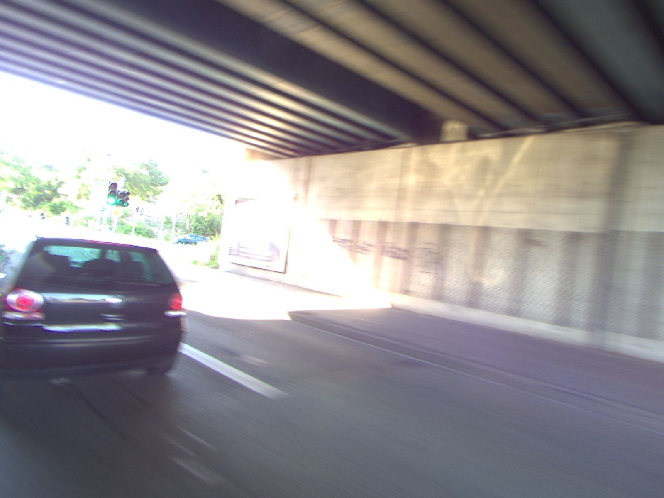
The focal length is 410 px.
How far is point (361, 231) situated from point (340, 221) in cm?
103

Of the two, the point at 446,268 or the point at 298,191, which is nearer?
the point at 446,268

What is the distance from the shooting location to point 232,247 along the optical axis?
1775 centimetres

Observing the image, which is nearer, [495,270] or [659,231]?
[659,231]

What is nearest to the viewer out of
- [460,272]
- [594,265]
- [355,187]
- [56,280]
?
[56,280]

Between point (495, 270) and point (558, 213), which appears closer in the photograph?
point (558, 213)

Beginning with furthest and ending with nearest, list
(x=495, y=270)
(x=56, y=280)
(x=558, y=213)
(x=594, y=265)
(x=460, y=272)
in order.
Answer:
1. (x=460, y=272)
2. (x=495, y=270)
3. (x=558, y=213)
4. (x=594, y=265)
5. (x=56, y=280)

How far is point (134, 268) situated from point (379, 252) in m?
9.07

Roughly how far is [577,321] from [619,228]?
206 centimetres

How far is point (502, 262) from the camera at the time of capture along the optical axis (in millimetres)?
9663

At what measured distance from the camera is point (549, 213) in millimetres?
9009

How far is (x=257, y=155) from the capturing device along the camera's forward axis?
18.5 meters

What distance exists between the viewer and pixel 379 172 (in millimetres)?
12642

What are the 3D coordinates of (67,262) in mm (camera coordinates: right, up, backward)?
(-2149, -113, -3496)

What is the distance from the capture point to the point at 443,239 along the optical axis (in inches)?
426

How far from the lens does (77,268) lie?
137 inches

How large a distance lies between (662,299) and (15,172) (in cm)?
6781

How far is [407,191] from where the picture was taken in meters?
11.9

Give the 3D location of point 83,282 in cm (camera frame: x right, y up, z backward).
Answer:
(-198, -26, -342)

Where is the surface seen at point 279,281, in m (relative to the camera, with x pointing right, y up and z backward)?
(-1.96, -1.20, -15.58)

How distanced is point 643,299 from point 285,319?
7394 mm

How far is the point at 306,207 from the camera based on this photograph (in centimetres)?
1494

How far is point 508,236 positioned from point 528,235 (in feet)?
1.60
